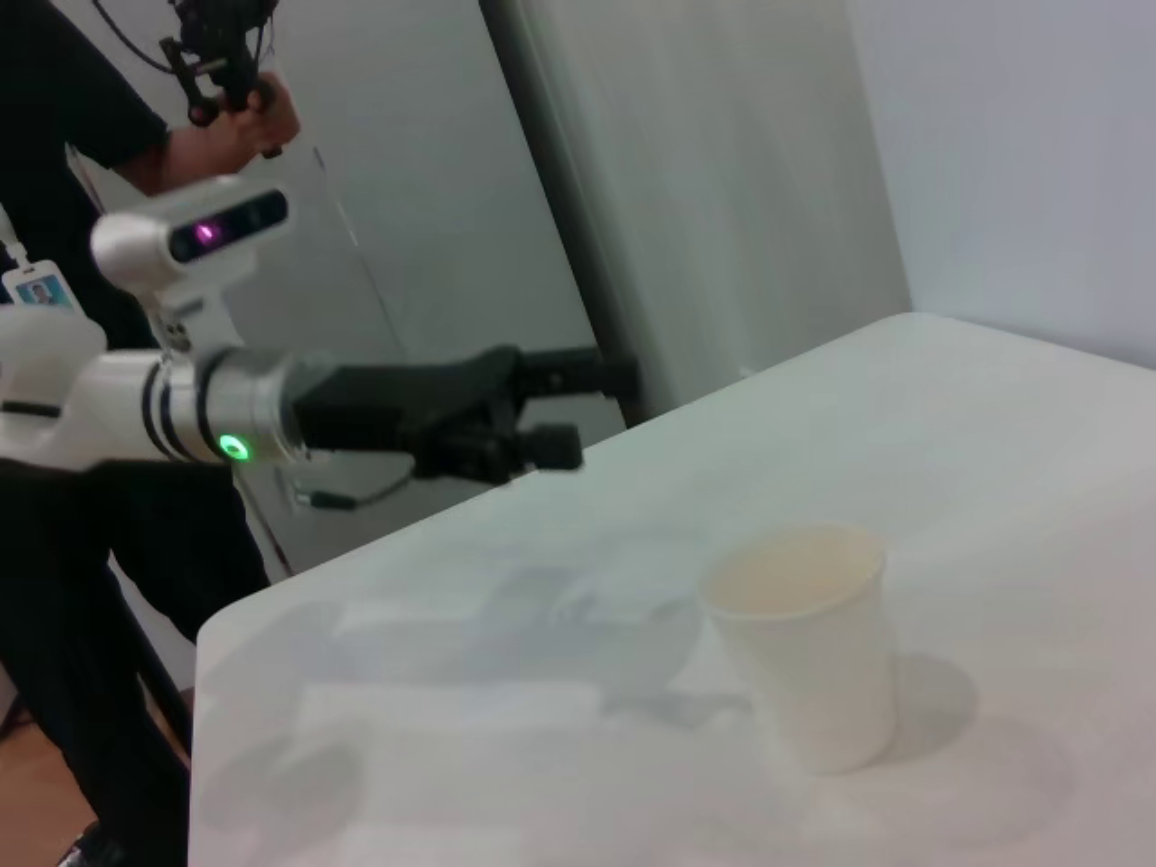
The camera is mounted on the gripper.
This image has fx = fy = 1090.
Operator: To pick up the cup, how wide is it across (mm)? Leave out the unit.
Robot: 65
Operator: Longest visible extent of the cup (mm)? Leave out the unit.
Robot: 100
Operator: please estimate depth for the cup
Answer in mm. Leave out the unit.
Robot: 412
